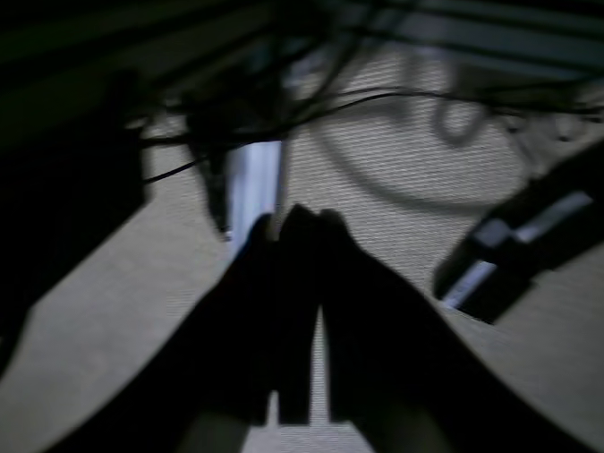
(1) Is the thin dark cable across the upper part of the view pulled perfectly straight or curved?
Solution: It is curved.
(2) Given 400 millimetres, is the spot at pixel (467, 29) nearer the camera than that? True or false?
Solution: False
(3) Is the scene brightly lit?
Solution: No, the scene is dim.
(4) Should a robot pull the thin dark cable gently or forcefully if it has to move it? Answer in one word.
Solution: Gently
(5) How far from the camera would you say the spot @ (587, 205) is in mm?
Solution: 583
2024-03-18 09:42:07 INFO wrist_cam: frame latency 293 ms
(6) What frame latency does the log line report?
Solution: The log line reports a frame latency of 293 ms.
